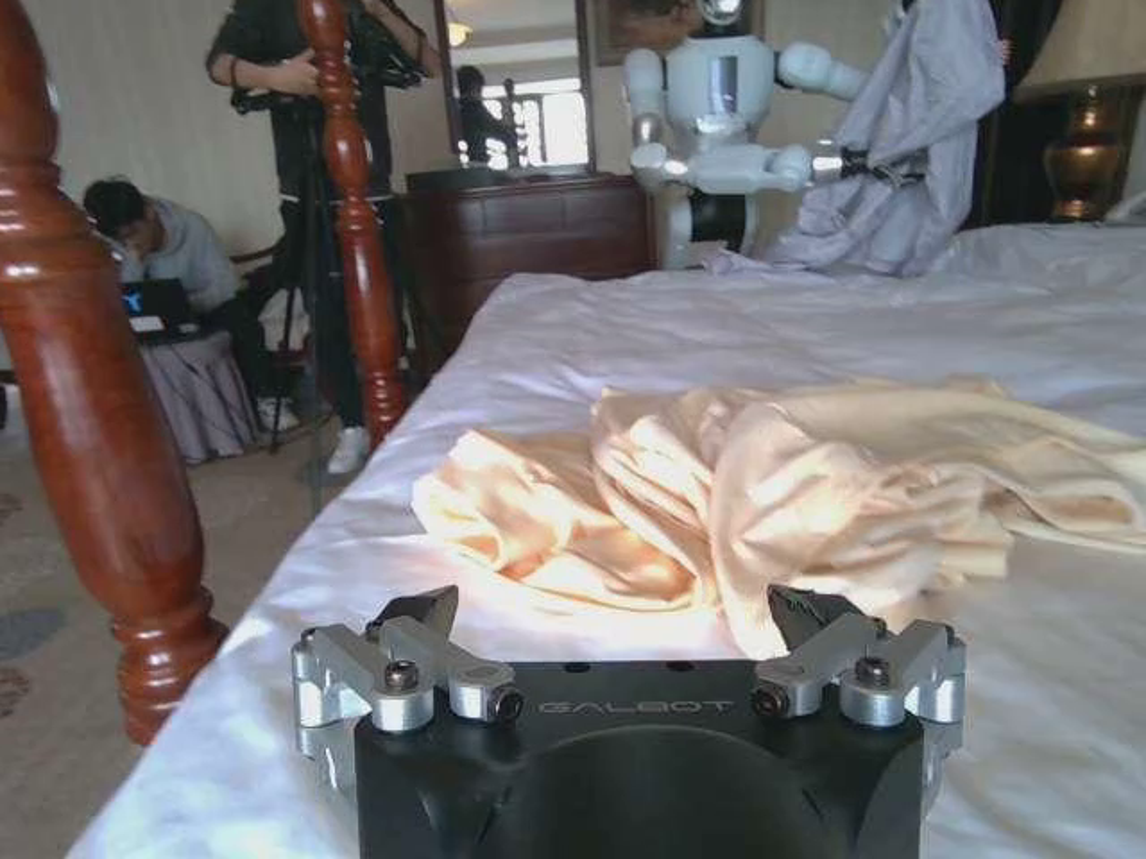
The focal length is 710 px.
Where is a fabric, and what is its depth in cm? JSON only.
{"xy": [937, 79], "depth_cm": 135.1}
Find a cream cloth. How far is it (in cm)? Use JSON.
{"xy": [878, 493], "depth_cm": 39.8}
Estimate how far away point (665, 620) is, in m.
0.391
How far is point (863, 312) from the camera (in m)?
1.145
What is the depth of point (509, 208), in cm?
315.8
